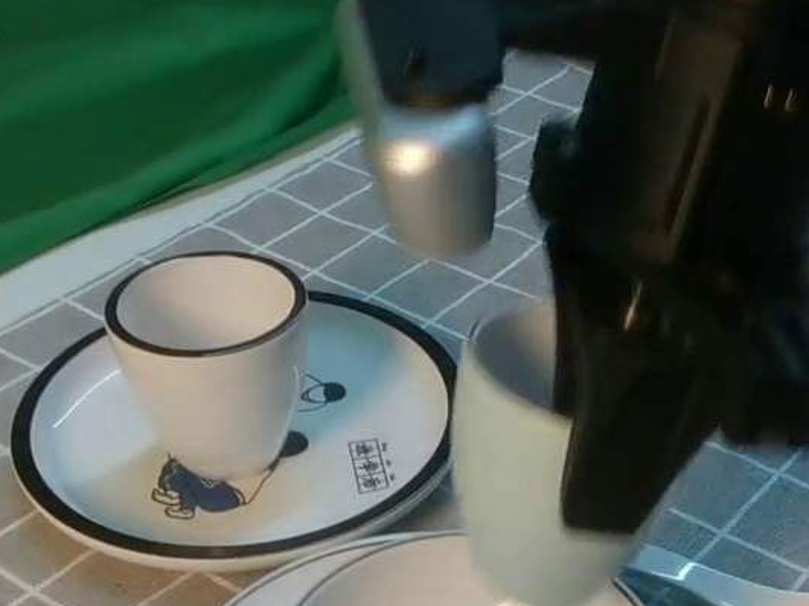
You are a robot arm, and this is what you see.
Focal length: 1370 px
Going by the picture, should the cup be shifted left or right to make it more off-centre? Left.
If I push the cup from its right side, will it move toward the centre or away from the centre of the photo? Away from the centre.
